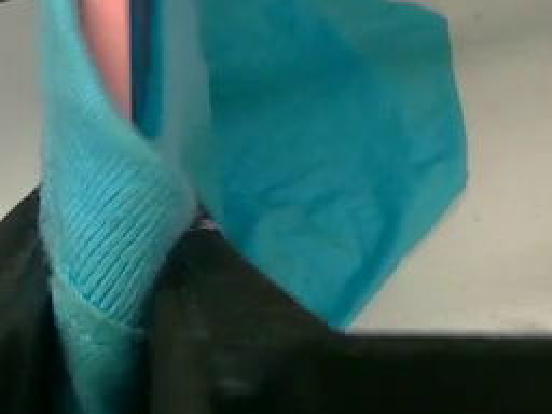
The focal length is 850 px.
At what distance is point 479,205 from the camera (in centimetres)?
53.4

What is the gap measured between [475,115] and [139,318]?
1.570 feet

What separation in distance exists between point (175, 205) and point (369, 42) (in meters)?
0.461

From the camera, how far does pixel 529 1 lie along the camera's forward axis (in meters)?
0.564

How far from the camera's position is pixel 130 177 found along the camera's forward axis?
95 millimetres

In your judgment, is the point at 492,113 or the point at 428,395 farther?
the point at 492,113

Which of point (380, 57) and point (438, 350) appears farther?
point (380, 57)

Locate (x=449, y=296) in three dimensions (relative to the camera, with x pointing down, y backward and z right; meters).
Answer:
(0.050, -0.522, 0.099)

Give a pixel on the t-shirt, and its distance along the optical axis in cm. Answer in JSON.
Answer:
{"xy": [328, 106], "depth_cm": 54.1}

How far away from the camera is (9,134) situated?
1.769ft

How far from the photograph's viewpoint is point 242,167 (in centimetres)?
53.0

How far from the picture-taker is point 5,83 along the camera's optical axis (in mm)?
547

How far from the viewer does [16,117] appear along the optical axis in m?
0.542

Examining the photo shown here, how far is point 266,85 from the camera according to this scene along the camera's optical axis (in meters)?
0.541

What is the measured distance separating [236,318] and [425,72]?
0.479 m

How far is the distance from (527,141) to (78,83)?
0.480m

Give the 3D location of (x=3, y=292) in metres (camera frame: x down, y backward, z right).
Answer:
(0.009, -0.089, -0.029)
